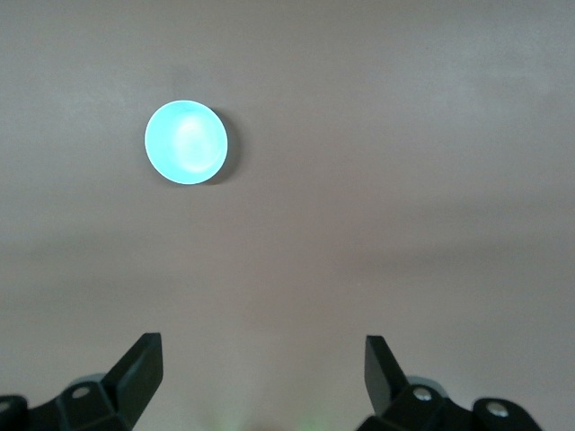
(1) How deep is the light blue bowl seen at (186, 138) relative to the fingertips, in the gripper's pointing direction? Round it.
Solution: ~0.39 m
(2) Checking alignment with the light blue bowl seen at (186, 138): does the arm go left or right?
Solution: Left
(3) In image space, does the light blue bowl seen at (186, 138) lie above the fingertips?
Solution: Yes
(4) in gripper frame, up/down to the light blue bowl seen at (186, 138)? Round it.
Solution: 0.14 m up
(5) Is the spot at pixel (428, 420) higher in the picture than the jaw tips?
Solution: No
